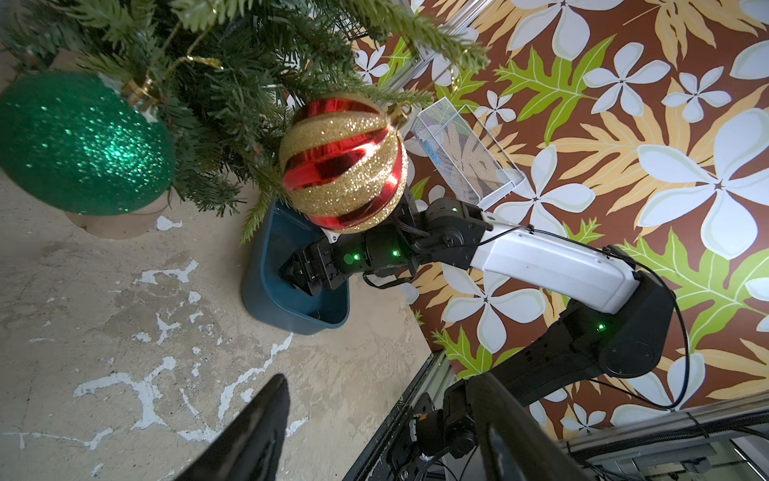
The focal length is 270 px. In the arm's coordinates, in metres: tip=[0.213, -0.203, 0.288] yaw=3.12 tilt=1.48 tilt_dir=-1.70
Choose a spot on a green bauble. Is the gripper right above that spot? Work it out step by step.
Green bauble: pixel (84, 152)
Spot straight below the gripper: below the picture
Gap right in the picture: about -0.121 m
Gap up in the picture: about 0.053 m
Picture right, in the arm's axes = (cos(yaw), sin(yaw)) = (cos(3.12), sin(3.12)) = (-1.000, 0.022)
Picture up, in the arm's axes = (-sin(yaw), cos(yaw)) = (-0.022, -1.000)
Move = gap right * picture right + gap up * picture up = -0.121 * (-1.000, 0.022) + 0.053 * (-0.022, -1.000) = (0.120, -0.056) m
New position = tip + move = (0.213, -0.203) + (0.120, -0.056) = (0.333, -0.259) m
Length of the move = sqrt(0.120^2 + (-0.056)^2) = 0.132 m
Lined up (within 0.02 m)? 0.132 >= 0.02, so no
